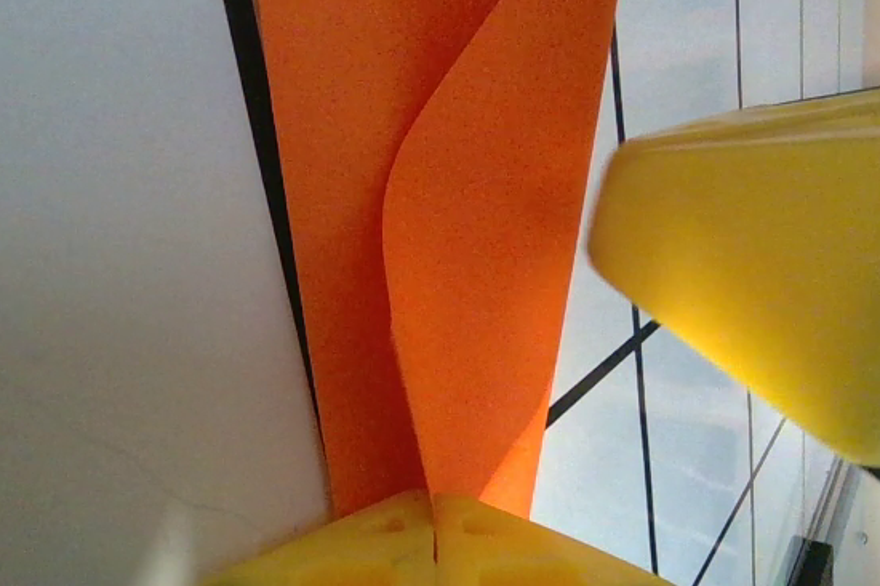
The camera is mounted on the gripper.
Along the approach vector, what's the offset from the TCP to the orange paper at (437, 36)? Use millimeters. The orange paper at (437, 36): 33 mm.
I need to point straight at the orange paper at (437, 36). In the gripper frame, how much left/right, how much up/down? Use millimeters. You'd move 1 mm right and 65 mm up.
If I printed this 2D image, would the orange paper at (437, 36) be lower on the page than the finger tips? No.
